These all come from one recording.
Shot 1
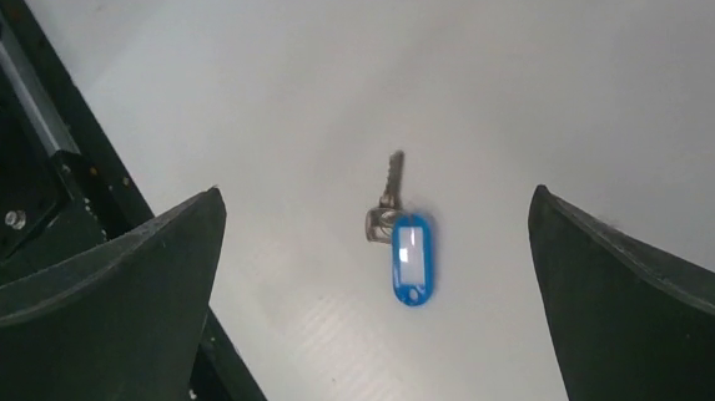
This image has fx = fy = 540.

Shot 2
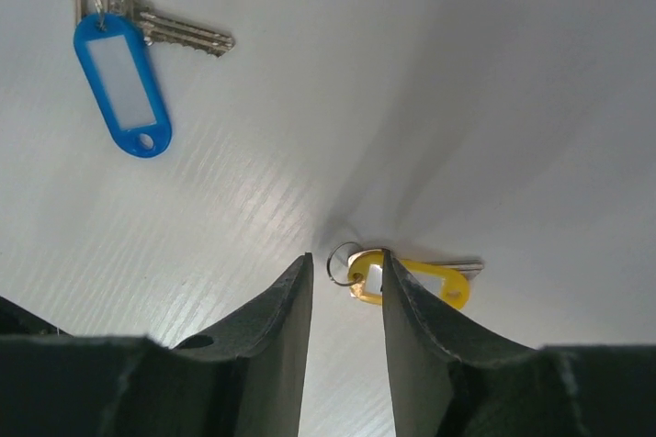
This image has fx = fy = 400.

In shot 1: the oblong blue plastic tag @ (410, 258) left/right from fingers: Right 18 mm
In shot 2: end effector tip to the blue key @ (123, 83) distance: 102 mm
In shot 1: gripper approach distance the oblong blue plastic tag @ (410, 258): 52 mm
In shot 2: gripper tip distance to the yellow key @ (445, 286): 43 mm
